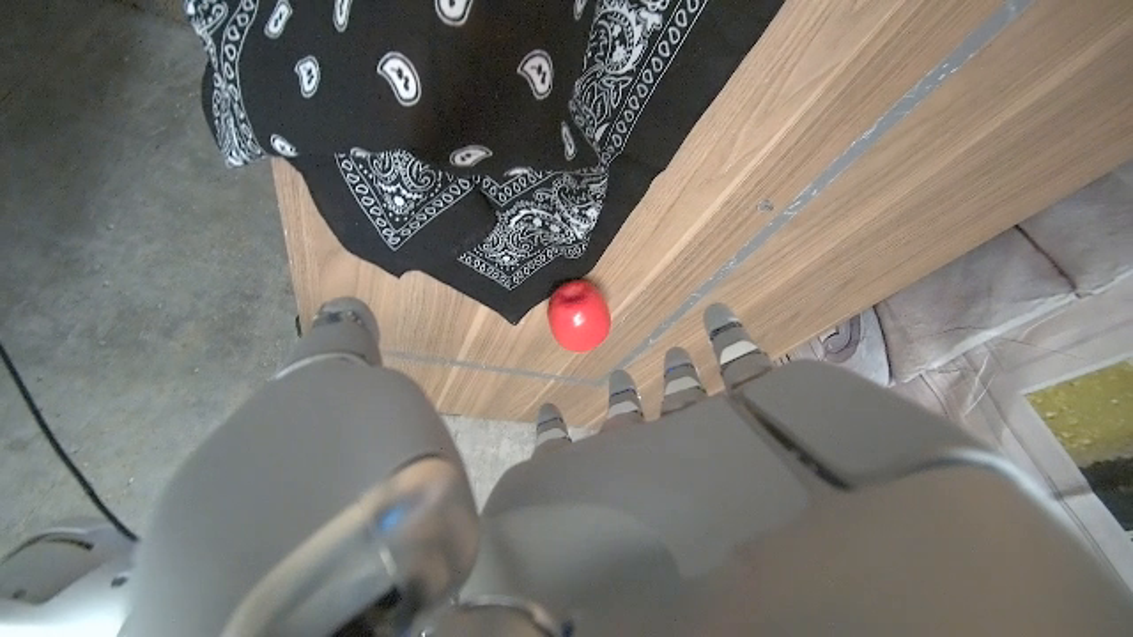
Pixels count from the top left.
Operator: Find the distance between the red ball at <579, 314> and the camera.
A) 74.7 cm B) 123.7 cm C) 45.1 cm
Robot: C)
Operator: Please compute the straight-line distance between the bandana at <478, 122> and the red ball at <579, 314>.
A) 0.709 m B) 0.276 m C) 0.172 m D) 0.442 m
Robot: B)
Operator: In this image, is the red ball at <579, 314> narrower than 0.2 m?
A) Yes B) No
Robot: A)
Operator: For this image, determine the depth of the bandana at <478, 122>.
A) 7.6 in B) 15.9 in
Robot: A)
